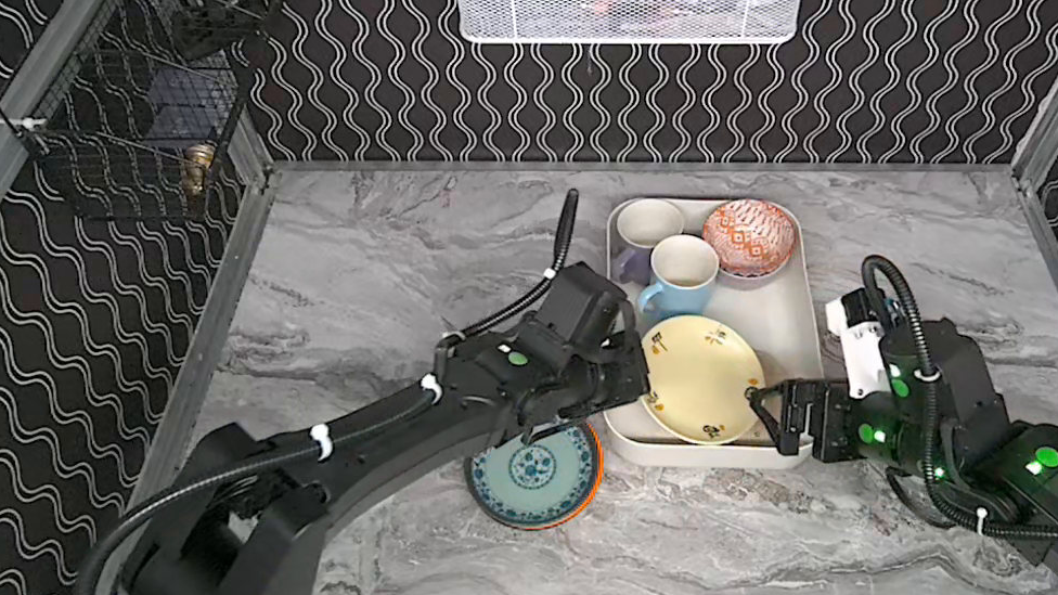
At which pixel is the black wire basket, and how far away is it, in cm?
(138, 107), 94.8 cm
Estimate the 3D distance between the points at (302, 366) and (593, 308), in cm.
49.0
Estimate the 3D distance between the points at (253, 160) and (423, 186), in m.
0.266
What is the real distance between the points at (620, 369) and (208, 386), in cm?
56.2
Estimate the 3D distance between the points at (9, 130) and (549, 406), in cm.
53.0
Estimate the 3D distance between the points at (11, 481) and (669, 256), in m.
0.709
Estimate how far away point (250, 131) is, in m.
1.195
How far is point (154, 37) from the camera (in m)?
1.001
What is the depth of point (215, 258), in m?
1.164
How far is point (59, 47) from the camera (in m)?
0.783
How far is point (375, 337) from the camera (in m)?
1.050
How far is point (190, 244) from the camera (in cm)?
108.4
